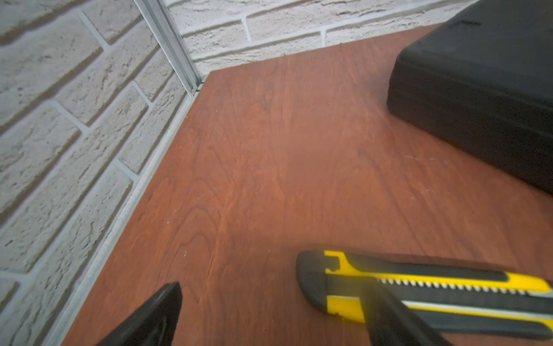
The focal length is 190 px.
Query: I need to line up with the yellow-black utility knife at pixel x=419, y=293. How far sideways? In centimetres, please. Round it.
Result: 9 centimetres to the right.
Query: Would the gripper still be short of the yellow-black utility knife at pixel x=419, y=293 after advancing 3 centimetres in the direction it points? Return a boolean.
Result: False
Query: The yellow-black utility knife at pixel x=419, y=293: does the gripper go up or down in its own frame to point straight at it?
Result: Down.
